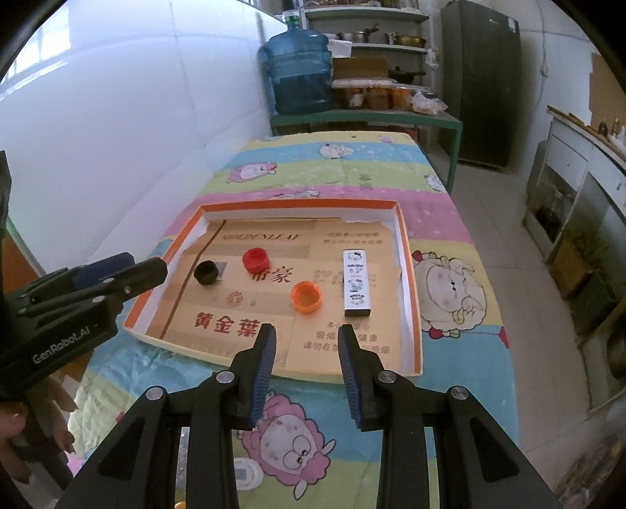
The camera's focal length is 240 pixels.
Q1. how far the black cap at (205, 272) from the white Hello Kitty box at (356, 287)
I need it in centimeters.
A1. 17.8 centimeters

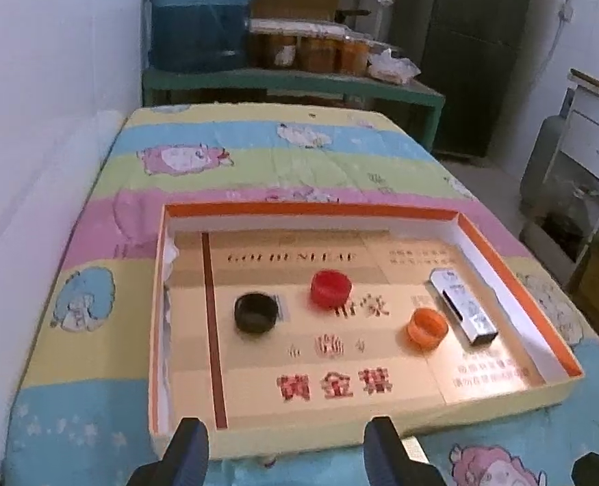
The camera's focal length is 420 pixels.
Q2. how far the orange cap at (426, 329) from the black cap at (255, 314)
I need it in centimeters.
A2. 13.0 centimeters

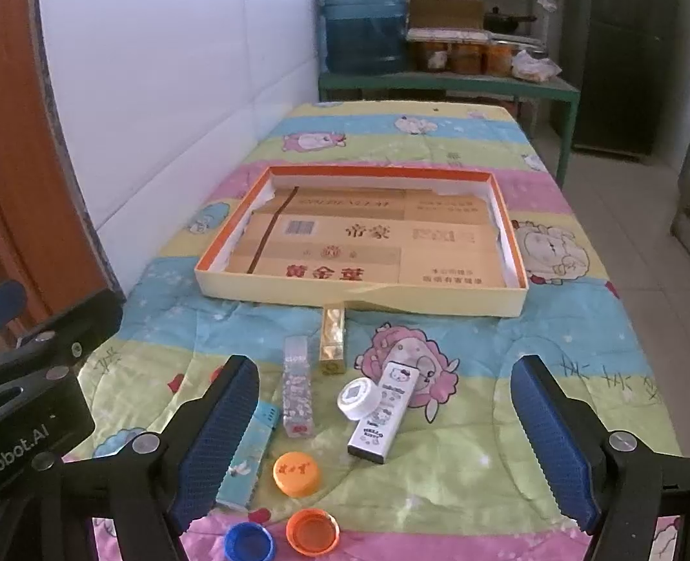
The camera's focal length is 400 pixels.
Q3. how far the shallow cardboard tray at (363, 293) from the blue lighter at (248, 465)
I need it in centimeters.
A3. 16.7 centimeters

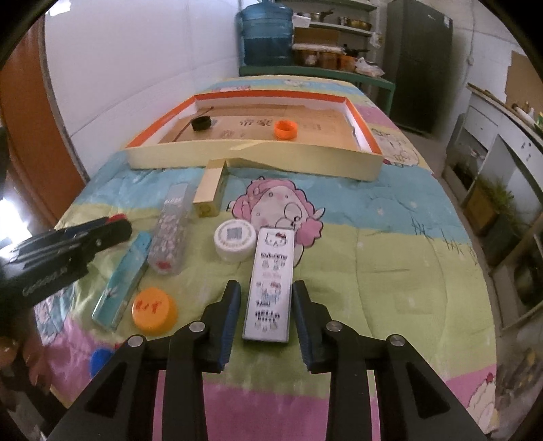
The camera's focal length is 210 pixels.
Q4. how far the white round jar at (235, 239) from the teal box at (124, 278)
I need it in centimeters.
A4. 8.8 centimeters

